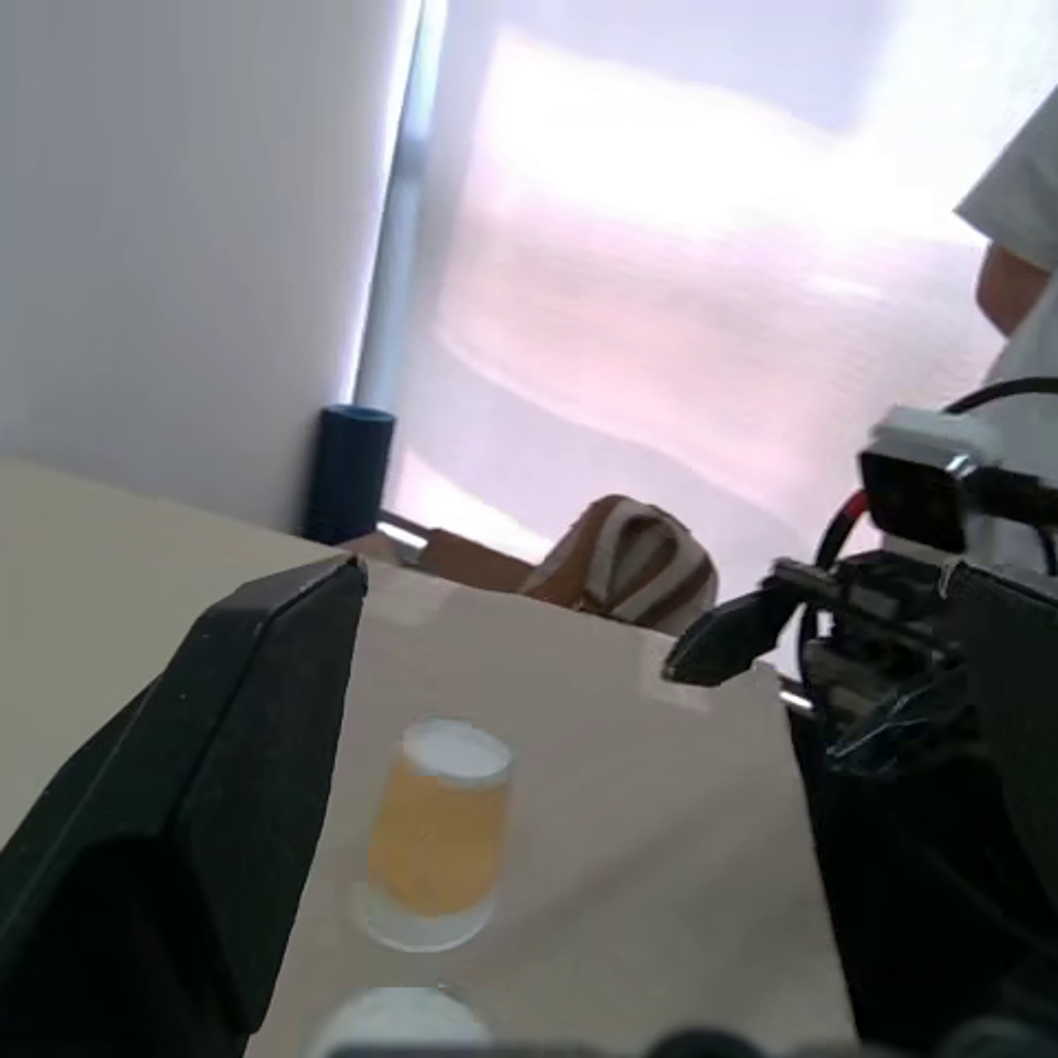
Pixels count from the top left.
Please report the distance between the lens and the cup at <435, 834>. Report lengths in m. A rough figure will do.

0.38 m

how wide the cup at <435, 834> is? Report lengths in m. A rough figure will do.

0.06 m

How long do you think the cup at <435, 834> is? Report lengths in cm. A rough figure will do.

10 cm

